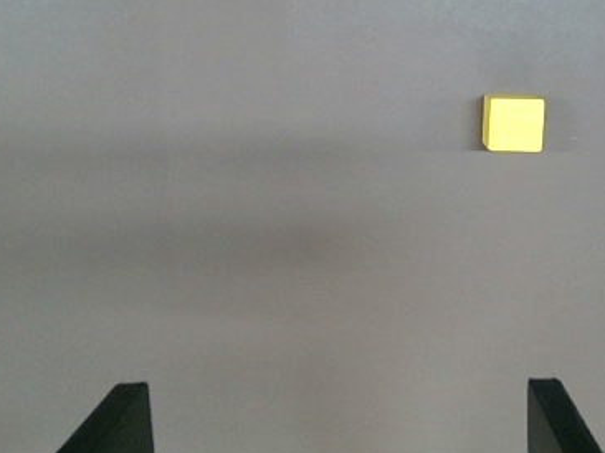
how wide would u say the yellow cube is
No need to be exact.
About 55 millimeters.

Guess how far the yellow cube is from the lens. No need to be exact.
About 594 millimeters.

